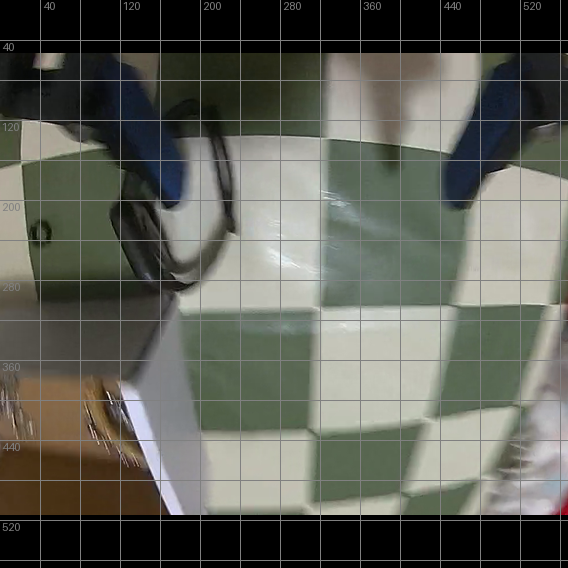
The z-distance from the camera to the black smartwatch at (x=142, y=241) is twelve centimetres.
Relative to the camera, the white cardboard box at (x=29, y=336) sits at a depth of twelve centimetres.
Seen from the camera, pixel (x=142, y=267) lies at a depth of twelve centimetres.
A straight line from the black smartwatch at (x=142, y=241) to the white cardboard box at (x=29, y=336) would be six centimetres long.
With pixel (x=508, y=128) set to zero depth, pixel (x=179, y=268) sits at nine centimetres.
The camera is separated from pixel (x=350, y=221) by fifteen centimetres.
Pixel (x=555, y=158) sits fifteen centimetres from the camera.
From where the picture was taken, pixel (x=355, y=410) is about nineteen centimetres away.
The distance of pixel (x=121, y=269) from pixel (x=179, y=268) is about three centimetres.
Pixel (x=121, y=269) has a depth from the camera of sixteen centimetres.
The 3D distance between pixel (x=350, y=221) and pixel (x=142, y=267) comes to nine centimetres.
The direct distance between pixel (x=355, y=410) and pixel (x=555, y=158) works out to nineteen centimetres.
